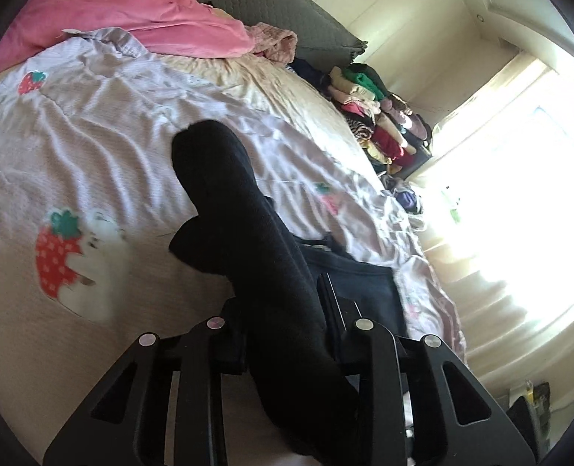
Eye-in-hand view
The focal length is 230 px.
Q: What's the depth of the spot at pixel (476, 252) in this frame? Roughly is fine. Use a full sentence.
A: The spot at pixel (476, 252) sits 127 cm from the camera.
Q: Measure how far the spot at pixel (341, 229) and the pale lilac sheet at (103, 145) are from each other. Roughly is fine. Reply in plain English.
A: Straight-line distance, the spot at pixel (341, 229) to the pale lilac sheet at (103, 145): 36 cm.
Q: At what distance from the camera does the pale lilac sheet at (103, 145) appear? Roughly is fine. Use a full sentence.
A: The depth of the pale lilac sheet at (103, 145) is 17 cm.
Q: Can you tell how far the spot at pixel (341, 229) is from the camera? Roughly is fine. Use a full sentence.
A: The distance between the lens and the spot at pixel (341, 229) is 37 cm.
